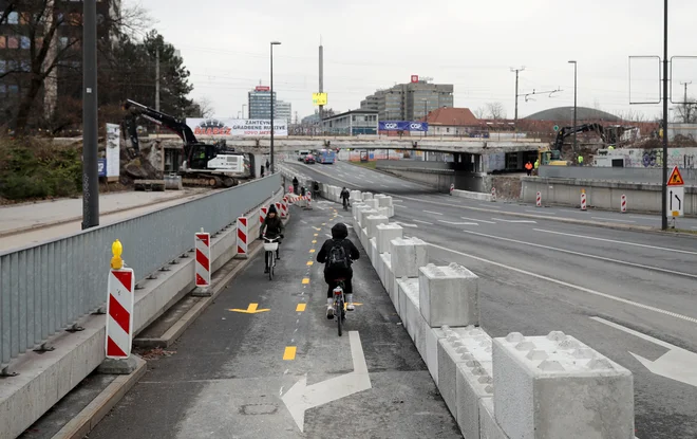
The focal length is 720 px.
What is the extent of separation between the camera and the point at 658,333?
438 inches

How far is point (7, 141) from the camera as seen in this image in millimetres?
36500

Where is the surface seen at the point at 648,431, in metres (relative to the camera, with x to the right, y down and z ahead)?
(2.81, 1.98, 6.76)

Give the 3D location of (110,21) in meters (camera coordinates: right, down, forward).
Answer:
(-14.15, -11.73, 42.94)

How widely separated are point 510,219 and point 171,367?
106ft

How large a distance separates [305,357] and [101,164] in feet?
128

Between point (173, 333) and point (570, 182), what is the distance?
4683cm

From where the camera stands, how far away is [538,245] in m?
25.0

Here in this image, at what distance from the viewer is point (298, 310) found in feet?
43.9

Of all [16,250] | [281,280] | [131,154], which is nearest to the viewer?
[16,250]

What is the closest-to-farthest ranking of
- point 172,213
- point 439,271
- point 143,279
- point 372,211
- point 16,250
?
1. point 16,250
2. point 439,271
3. point 143,279
4. point 172,213
5. point 372,211

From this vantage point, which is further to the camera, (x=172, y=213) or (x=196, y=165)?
(x=196, y=165)

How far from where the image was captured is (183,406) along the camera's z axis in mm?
7777

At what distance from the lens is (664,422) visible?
6.99m

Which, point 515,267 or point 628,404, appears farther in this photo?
point 515,267

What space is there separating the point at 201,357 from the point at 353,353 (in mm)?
2098

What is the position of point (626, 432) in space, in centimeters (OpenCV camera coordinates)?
(158, 121, 411)

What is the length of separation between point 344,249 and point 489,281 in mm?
5785

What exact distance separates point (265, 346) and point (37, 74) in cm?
3943

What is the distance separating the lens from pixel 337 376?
8906mm

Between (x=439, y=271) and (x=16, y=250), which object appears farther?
(x=439, y=271)

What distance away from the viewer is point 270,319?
1253 cm

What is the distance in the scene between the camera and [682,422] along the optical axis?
6.98 meters
